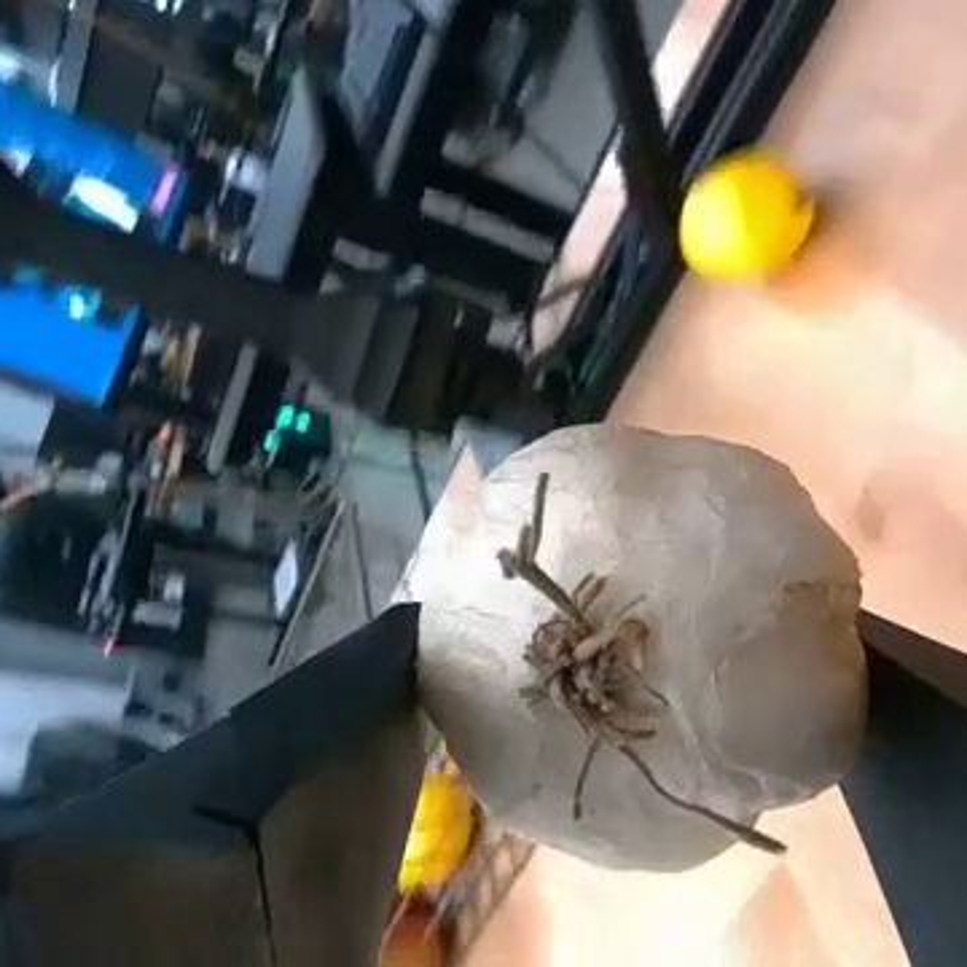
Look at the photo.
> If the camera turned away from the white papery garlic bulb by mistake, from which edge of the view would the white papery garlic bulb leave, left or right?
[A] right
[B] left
[A] right
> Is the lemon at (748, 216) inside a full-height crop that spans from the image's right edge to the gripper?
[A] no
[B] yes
[B] yes
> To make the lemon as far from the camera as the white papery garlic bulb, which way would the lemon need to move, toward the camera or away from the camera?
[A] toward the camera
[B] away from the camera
[A] toward the camera
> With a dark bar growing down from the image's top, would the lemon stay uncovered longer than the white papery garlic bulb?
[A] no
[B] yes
[A] no
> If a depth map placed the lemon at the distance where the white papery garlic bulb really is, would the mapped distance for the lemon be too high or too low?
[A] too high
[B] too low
[B] too low
